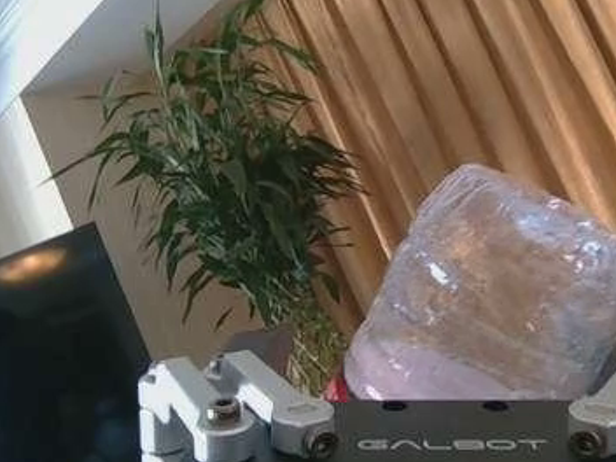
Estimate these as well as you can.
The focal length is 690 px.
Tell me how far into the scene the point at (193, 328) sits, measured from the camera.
Roughly 3.01 metres.
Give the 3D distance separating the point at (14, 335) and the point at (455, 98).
Roughly 1.70 metres.
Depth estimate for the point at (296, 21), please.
Roughly 2.86 metres.
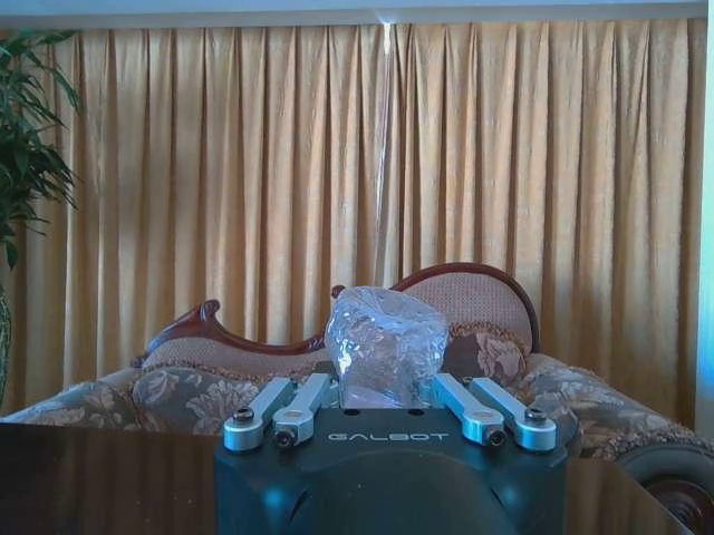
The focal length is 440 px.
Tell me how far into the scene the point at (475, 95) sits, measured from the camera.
Roughly 2.34 metres.
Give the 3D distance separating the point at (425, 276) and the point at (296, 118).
Roughly 1.19 metres.
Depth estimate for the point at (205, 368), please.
Roughly 1.67 metres.
